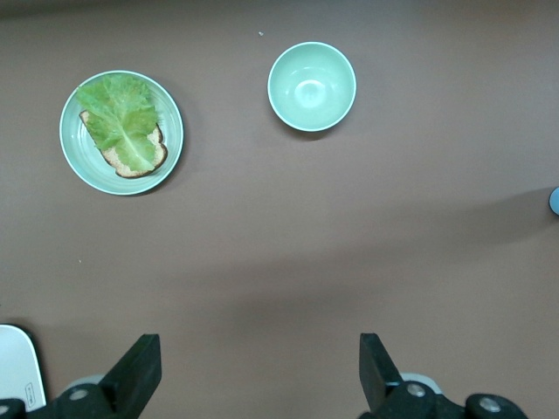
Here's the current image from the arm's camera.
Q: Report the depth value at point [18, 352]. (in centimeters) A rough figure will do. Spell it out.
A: Fifty-six centimetres.
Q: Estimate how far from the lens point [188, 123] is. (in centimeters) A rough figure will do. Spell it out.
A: Fifty-seven centimetres.
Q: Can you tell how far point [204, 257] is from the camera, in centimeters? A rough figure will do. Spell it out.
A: Fifty-nine centimetres.
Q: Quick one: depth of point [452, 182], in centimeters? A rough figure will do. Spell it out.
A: Fifty-eight centimetres.
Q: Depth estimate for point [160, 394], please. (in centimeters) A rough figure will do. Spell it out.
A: Sixty centimetres.
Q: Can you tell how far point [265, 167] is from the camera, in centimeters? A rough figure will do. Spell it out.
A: Fifty-eight centimetres.
